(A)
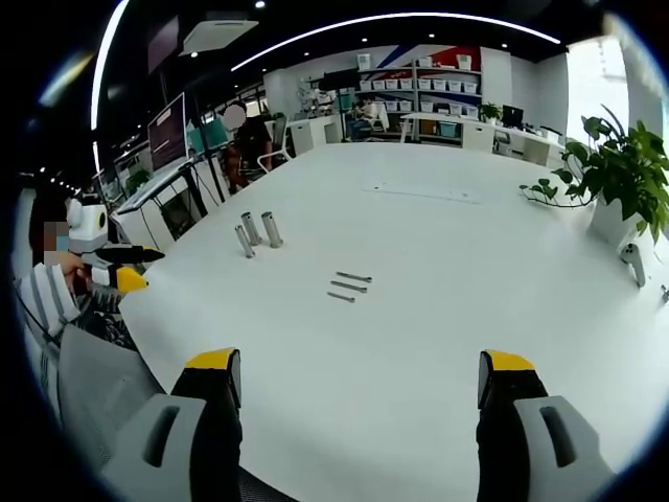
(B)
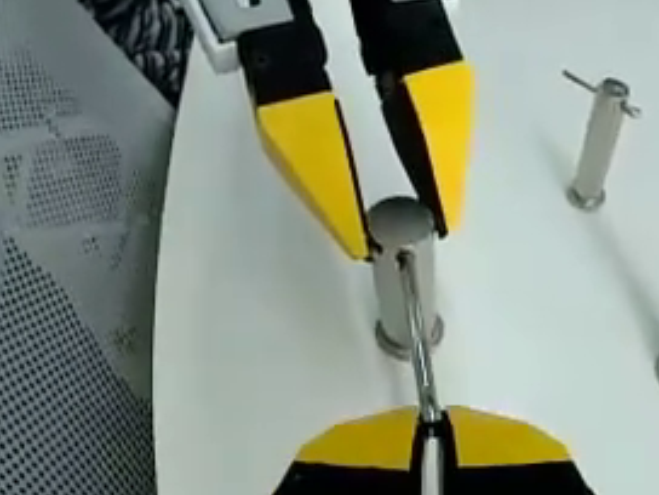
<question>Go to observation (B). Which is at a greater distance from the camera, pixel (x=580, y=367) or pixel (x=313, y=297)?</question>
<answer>Pixel (x=313, y=297).</answer>
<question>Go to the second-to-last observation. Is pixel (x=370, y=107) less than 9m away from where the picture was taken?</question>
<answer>Yep.</answer>
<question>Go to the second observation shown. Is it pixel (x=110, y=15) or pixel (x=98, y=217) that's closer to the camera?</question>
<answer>Pixel (x=98, y=217).</answer>
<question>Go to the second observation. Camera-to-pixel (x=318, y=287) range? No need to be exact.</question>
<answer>Approximately 0.2m.</answer>
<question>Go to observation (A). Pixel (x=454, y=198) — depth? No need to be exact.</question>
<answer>Approximately 0.5m.</answer>
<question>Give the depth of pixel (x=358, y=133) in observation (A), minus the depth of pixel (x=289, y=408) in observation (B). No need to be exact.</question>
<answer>3.6m.</answer>
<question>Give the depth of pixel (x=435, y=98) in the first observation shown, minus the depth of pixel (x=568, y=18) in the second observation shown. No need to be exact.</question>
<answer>3.4m.</answer>
